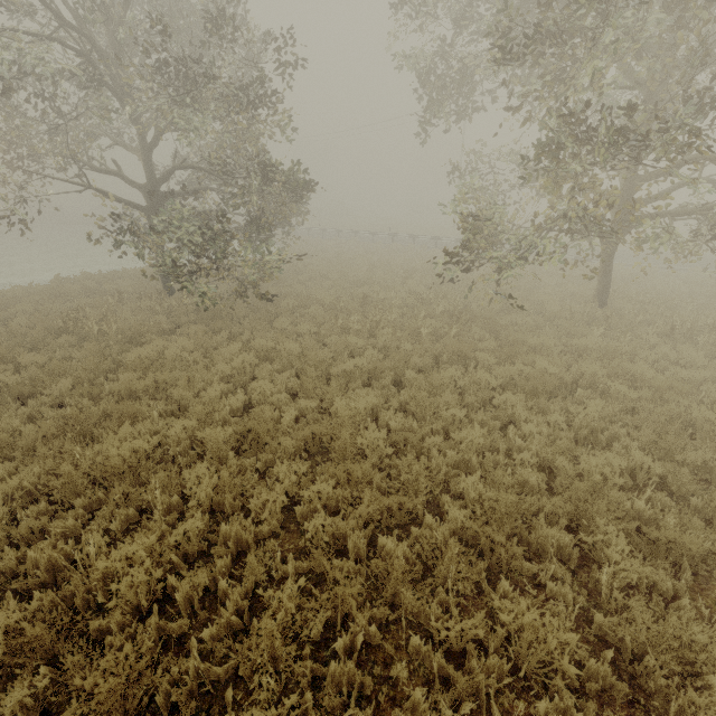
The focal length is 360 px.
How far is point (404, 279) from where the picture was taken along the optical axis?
53.0 ft

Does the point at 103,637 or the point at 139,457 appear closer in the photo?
the point at 103,637

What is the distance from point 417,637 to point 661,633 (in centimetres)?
217

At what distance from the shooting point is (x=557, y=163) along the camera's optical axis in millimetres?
6922

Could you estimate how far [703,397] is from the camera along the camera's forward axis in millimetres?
7410

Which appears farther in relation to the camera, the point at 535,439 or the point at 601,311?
the point at 601,311

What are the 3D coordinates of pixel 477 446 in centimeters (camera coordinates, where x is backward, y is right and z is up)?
(-560, 186, -139)

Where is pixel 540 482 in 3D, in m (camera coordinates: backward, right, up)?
(-5.08, 2.60, -1.77)

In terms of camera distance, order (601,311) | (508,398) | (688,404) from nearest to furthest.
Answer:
(508,398) < (688,404) < (601,311)

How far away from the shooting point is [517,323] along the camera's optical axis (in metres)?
11.5

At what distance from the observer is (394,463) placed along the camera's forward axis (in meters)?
5.50

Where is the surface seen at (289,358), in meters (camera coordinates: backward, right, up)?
(-8.91, -1.71, -0.01)

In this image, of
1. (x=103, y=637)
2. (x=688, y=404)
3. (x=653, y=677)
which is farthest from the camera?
(x=688, y=404)

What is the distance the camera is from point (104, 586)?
389 cm

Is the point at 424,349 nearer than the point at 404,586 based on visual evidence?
No

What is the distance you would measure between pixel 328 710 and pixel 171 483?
3477 mm

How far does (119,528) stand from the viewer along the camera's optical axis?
175 inches

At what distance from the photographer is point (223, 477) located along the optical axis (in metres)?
4.93

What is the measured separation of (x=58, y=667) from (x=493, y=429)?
639cm

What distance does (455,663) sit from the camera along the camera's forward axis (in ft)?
11.0

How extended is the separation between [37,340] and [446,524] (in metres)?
11.6

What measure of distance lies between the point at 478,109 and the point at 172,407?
13.8 meters
